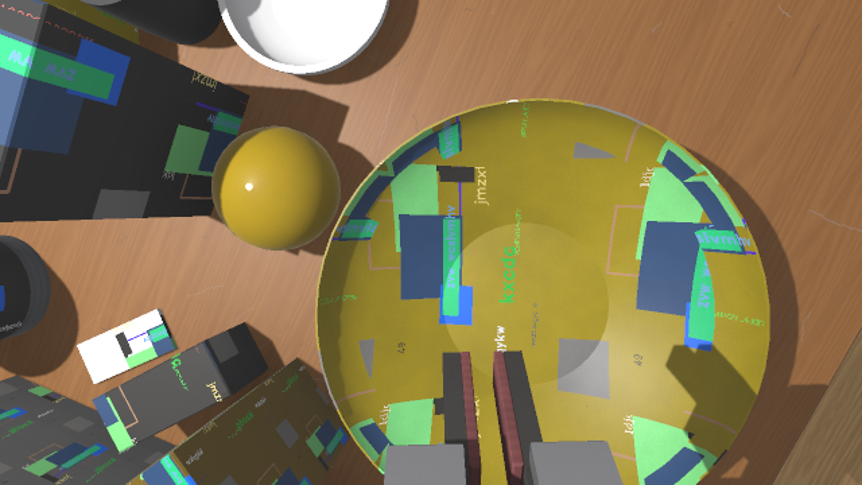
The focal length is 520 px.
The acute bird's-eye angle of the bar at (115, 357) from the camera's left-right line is 24°.
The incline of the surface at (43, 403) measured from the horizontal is 90°.
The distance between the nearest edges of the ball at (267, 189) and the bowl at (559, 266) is 0.014 m.
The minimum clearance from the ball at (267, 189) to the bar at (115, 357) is 0.091 m.
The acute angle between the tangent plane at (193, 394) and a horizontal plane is 0°.
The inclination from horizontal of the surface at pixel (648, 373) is 35°.
